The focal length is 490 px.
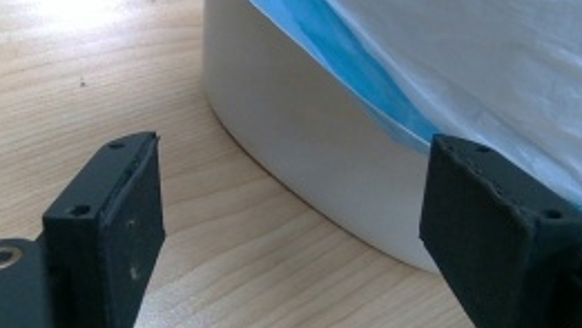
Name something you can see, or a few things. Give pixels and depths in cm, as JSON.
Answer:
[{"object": "thin crinkled blue bag", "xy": [507, 32], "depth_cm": 9.9}]

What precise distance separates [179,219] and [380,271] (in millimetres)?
84

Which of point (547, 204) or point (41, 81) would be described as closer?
point (547, 204)

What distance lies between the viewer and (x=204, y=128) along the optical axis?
225 mm

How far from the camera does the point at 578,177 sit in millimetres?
123

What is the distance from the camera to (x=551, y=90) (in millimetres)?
105

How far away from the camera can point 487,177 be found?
0.291 feet

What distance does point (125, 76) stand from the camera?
234 mm

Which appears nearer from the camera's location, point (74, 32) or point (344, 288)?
point (344, 288)

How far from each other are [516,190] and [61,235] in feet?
0.25

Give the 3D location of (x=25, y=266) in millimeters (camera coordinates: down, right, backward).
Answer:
(15, -39, -69)

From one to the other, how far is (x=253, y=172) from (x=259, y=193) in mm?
11

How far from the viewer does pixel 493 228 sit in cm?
8.4

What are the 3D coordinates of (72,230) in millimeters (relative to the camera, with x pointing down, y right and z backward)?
(10, -34, -73)

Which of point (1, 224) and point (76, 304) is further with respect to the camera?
point (1, 224)

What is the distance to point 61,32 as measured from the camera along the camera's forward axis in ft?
0.80

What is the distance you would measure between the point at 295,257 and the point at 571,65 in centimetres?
12.2

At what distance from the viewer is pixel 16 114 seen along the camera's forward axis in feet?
0.68
